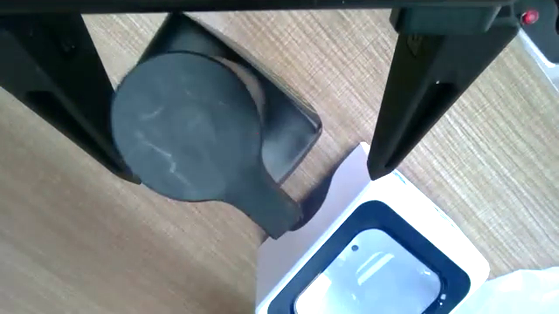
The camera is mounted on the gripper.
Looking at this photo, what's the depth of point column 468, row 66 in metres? about 0.069 meters
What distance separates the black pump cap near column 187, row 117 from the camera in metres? about 0.058 meters
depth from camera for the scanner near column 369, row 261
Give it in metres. about 0.155 meters
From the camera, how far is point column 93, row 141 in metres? about 0.093 meters
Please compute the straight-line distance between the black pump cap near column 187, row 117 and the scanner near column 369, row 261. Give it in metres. about 0.135 meters
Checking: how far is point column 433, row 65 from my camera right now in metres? about 0.069 meters
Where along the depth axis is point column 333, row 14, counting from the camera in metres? about 0.168 meters
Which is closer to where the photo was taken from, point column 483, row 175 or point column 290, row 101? point column 290, row 101
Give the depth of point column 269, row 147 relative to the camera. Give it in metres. about 0.089 meters
